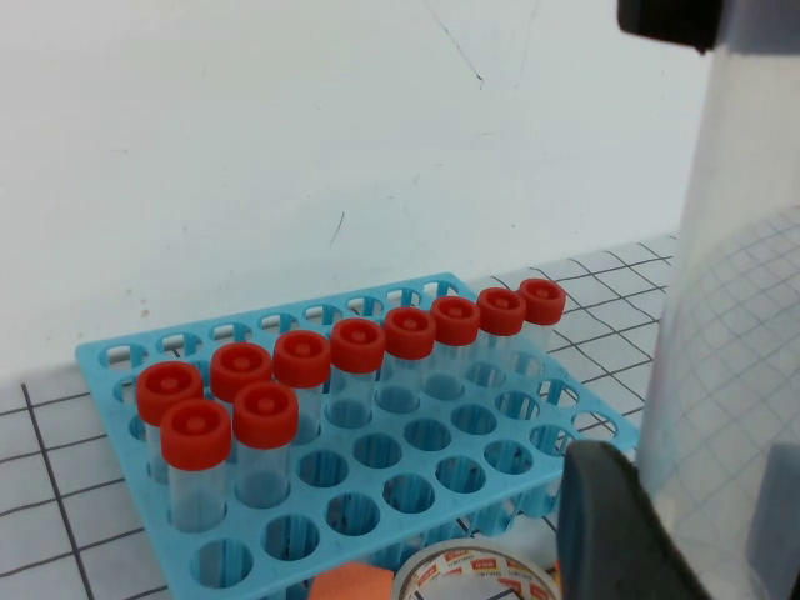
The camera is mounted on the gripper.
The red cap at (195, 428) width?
around 2.8 cm
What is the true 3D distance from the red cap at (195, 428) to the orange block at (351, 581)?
around 10.3 cm
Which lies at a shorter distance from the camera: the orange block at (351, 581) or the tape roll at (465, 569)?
the orange block
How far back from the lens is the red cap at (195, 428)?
around 32.9 cm
